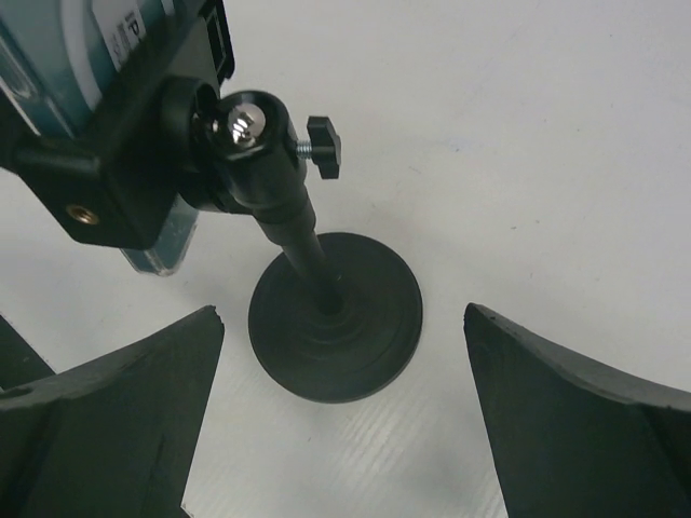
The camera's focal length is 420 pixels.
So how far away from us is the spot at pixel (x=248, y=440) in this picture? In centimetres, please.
24.8 cm
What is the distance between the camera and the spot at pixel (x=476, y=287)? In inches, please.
10.7 in
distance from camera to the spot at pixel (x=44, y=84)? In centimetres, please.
9.4 cm
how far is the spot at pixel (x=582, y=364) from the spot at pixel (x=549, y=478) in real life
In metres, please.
0.025 m
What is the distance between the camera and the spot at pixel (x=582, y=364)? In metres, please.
0.091 m
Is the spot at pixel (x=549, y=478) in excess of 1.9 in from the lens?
Yes
